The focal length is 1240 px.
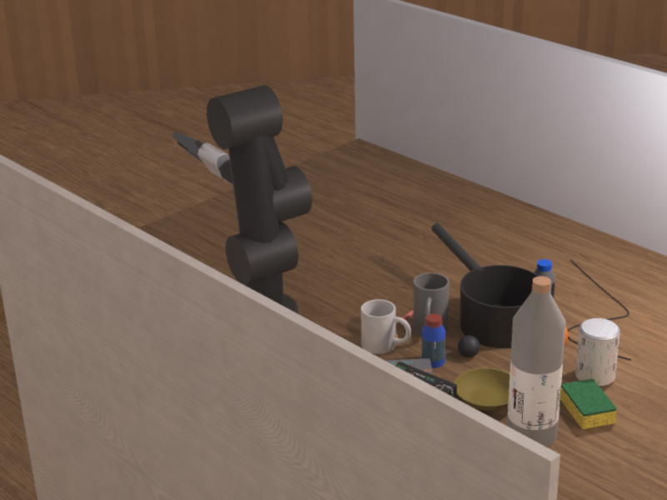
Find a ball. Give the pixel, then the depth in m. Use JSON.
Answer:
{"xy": [468, 346], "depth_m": 2.377}

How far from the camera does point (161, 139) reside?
16.642 ft

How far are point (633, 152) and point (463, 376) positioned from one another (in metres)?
0.737

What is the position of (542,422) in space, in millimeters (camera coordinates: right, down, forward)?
(359, 297, 2121)

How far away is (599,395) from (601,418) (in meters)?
0.051

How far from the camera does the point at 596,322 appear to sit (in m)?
2.297

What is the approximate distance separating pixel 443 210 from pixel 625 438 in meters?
0.943

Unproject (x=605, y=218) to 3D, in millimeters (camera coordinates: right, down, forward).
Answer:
(624, -72, 2834)

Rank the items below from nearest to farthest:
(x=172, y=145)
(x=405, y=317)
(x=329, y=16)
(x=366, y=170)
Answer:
(x=405, y=317) < (x=366, y=170) < (x=172, y=145) < (x=329, y=16)

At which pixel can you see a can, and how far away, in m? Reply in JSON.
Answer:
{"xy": [597, 351], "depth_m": 2.265}

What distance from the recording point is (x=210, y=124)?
236.8 centimetres

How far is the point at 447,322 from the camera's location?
2477mm

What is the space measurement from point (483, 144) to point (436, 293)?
72.3 centimetres

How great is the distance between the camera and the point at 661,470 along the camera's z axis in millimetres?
2086

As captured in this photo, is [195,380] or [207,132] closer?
[195,380]

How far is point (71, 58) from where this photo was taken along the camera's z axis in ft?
17.895

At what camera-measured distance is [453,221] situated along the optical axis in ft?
9.570

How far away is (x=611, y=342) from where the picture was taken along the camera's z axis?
7.409 ft

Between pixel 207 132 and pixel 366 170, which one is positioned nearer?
pixel 366 170
